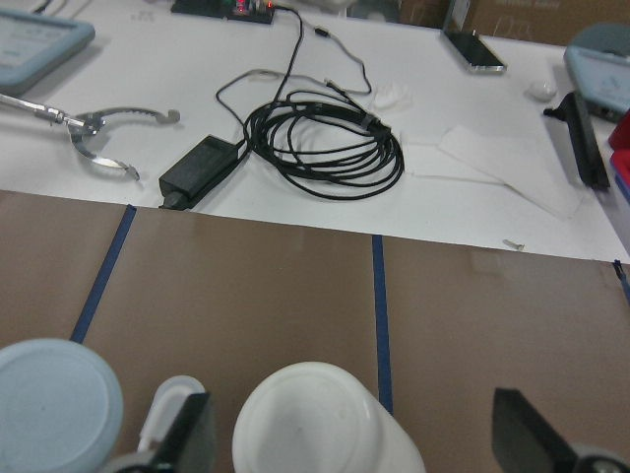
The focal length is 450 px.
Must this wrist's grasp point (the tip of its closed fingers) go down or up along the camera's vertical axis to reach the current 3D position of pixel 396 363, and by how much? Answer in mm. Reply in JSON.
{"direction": "down", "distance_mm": 40}

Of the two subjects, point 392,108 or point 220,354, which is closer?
point 220,354

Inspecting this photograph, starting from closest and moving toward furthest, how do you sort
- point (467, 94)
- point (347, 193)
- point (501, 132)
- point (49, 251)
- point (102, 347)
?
point (102, 347) < point (49, 251) < point (347, 193) < point (501, 132) < point (467, 94)

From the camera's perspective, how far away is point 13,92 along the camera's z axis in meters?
0.616

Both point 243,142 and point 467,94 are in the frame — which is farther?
point 467,94

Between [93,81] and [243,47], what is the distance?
240 mm

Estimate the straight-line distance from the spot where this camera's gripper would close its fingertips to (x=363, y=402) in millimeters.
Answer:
31

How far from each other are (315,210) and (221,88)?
0.270 metres

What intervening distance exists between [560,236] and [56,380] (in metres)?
0.548

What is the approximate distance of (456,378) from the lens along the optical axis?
351 millimetres

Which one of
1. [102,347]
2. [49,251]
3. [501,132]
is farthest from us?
[501,132]

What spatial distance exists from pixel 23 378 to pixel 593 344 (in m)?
0.401

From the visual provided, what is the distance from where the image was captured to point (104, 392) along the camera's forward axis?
0.182 metres

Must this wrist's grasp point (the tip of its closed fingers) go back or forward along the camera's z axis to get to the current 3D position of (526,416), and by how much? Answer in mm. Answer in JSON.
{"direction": "back", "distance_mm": 34}

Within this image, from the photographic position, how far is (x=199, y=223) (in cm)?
42.4

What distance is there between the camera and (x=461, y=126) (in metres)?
0.673

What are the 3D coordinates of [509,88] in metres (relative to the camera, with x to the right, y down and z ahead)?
(0.311, -0.240, 0.749)

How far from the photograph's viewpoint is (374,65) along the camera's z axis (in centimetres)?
75.6

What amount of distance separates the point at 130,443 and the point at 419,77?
66.0cm

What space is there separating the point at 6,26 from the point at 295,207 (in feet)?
1.791

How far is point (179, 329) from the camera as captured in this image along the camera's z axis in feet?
1.175

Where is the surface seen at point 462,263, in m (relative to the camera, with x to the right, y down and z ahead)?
(0.130, 0.027, 0.420)

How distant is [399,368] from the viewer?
0.353 meters

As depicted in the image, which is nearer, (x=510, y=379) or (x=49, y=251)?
(x=510, y=379)

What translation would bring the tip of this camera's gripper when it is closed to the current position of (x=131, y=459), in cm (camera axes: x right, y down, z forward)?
(-7.1, 1.1, -1.6)

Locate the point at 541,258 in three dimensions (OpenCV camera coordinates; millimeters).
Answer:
(210, 23, 431)

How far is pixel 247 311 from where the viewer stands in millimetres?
372
